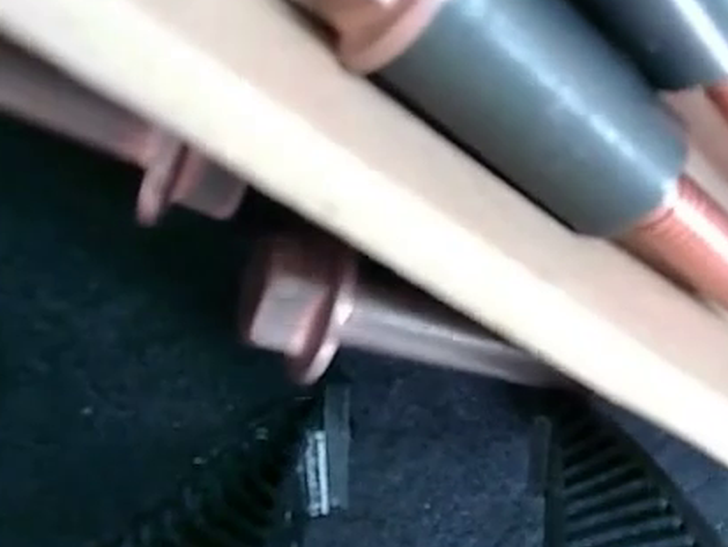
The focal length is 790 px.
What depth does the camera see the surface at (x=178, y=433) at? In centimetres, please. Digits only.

12.7

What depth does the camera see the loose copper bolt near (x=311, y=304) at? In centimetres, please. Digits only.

10.7

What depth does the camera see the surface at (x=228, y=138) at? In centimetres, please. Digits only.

6.4

